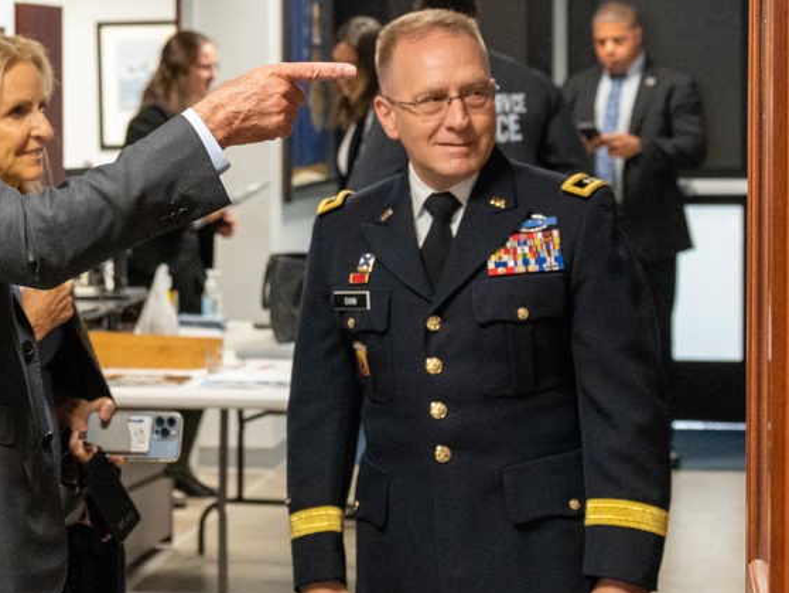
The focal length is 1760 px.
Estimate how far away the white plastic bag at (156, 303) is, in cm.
496.9
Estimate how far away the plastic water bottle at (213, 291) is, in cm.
556.6
